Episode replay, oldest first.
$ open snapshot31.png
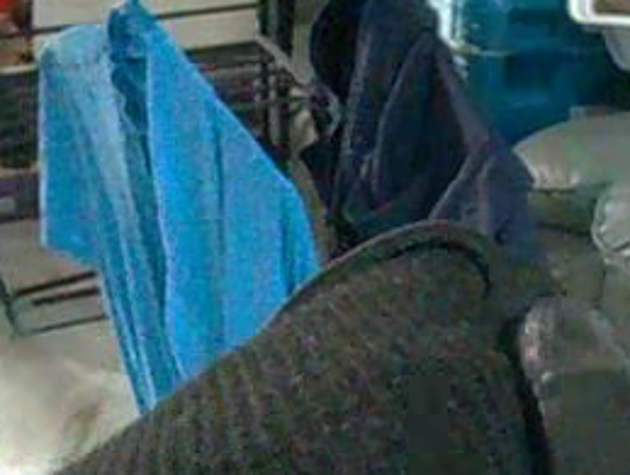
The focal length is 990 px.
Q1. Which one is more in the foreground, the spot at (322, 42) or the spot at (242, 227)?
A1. The spot at (242, 227)

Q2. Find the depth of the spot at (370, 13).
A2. 77.9 centimetres

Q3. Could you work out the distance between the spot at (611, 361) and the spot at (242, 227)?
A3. 65.9 centimetres

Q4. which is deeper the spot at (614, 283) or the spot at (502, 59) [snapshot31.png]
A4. The spot at (502, 59)

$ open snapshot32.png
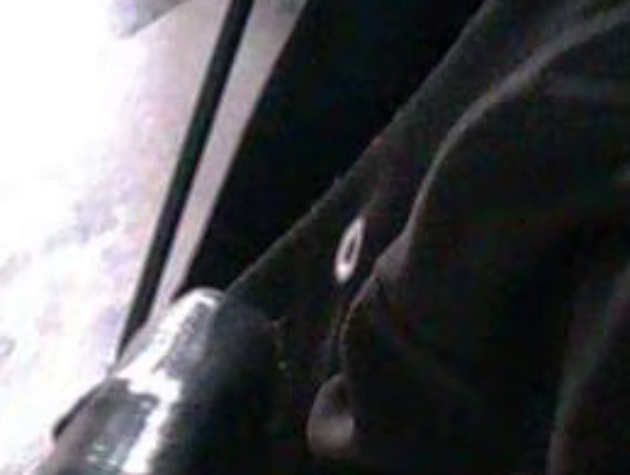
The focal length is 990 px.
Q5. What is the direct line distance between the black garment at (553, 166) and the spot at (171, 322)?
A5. 4.4 centimetres

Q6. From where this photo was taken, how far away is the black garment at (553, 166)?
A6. 10.5 centimetres

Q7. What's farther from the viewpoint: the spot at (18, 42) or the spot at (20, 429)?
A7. The spot at (18, 42)

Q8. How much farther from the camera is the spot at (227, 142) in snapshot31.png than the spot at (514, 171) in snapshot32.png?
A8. 62.4 centimetres

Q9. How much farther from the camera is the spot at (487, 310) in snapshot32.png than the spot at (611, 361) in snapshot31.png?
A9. 4.1 centimetres

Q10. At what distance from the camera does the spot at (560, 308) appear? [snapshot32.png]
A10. 10.5 centimetres

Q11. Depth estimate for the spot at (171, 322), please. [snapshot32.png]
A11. 9.0 centimetres

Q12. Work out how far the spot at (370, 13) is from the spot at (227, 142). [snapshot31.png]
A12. 15.7 centimetres

